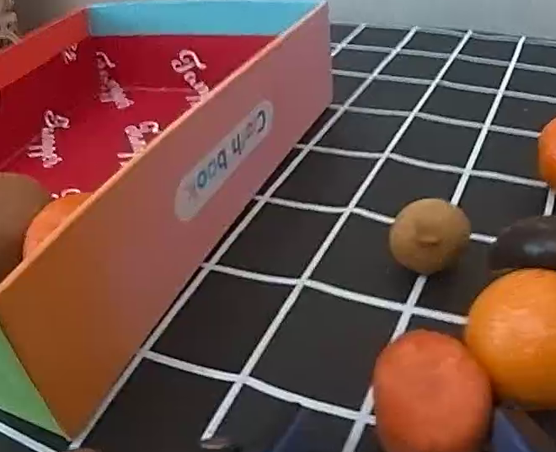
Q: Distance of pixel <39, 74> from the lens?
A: 14.0 in.
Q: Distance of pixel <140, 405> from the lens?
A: 7.4 in.
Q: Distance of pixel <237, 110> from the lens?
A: 9.6 in.
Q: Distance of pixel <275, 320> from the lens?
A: 8.3 in.
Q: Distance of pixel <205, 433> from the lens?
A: 6.9 in.
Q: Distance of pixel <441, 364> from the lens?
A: 6.0 in.
